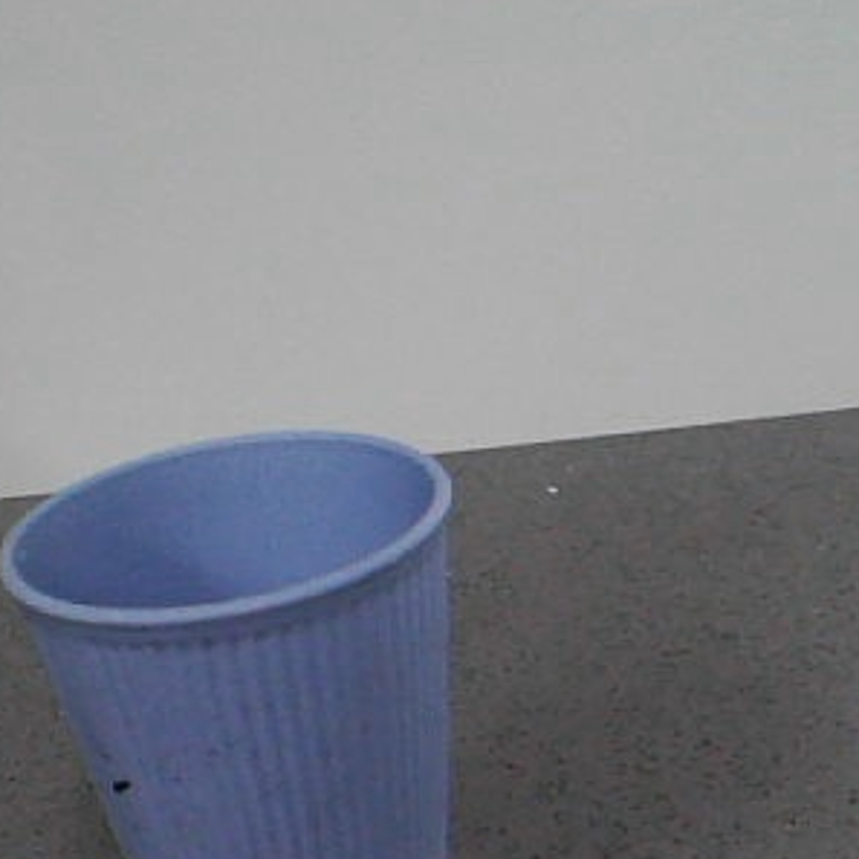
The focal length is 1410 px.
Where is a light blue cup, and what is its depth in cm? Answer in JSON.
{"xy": [305, 738], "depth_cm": 24.6}
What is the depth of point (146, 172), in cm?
53.5
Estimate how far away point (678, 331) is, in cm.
55.2
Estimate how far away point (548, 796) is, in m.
0.35
